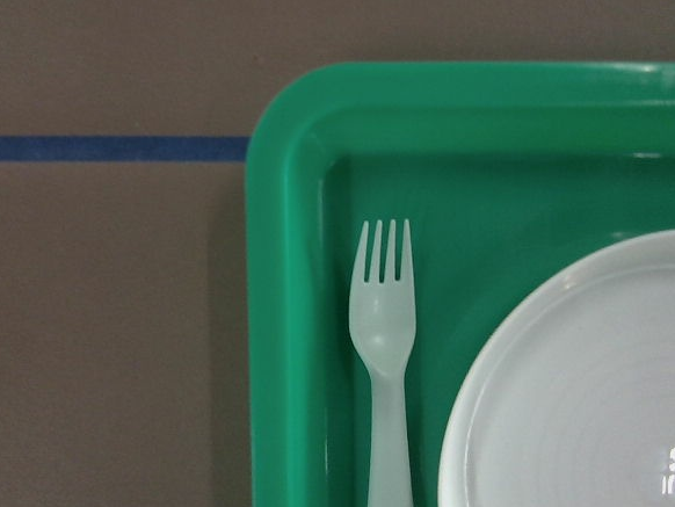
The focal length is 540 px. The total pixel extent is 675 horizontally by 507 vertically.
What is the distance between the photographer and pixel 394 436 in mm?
194

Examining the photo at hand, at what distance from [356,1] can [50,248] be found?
0.15 m

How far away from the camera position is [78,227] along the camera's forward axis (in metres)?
0.20

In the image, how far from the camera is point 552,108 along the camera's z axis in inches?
6.70

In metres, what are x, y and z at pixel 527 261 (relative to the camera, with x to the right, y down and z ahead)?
(0.069, 0.003, 0.196)

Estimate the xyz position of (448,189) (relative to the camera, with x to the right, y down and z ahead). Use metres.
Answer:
(0.040, -0.023, 0.195)

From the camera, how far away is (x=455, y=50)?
0.20 m

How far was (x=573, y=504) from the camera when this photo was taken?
0.632 feet

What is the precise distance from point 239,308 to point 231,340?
13mm

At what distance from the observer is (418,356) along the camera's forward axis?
19.8 cm

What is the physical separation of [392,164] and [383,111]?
0.084 feet

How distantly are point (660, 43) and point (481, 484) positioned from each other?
0.568ft

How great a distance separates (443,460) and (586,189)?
0.358 ft

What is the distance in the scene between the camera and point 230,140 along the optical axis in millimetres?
201

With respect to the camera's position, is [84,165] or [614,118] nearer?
[614,118]

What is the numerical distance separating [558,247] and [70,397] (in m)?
0.19

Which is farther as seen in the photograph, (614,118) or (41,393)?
(41,393)

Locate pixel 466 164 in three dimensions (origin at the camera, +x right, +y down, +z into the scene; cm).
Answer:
(4.7, -3.2, 19.5)

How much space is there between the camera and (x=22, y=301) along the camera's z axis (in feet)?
0.68

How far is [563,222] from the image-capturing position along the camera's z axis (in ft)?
0.64
